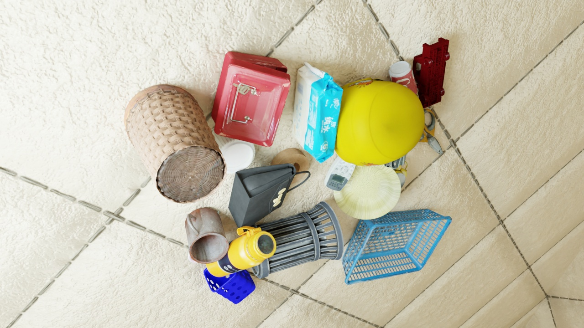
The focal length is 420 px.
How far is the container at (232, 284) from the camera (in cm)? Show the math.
Edges: (208, 285), (255, 287)
Actual size ≈ 13.0 cm
Apparent size = √((255 - 208)² + (287 - 285)²) = 47 px
Distance from the camera = focal length · actual size / apparent size = 420 · 13.0 / 47 = 116.2 cm
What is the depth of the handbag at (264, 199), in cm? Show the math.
Edges: (235, 222), (309, 172)
Actual size ≈ 21.5 cm
Apparent size = √((309 - 235)² + (222 - 172)²) = 89 px
Distance from the camera = focal length · actual size / apparent size = 420 · 21.5 / 89 = 101.5 cm
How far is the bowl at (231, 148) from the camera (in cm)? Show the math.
Edges: (213, 128), (228, 173)
Actual size ≈ 10.4 cm
Apparent size = √((228 - 213)² + (173 - 128)²) = 47 px
Distance from the camera = focal length · actual size / apparent size = 420 · 10.4 / 47 = 92.9 cm
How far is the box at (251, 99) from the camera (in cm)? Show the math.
Edges: (260, 55), (240, 139)
Actual size ≈ 17.5 cm
Apparent size = √((260 - 240)² + (139 - 55)²) = 86 px
Distance from the camera = focal length · actual size / apparent size = 420 · 17.5 / 86 = 85.5 cm
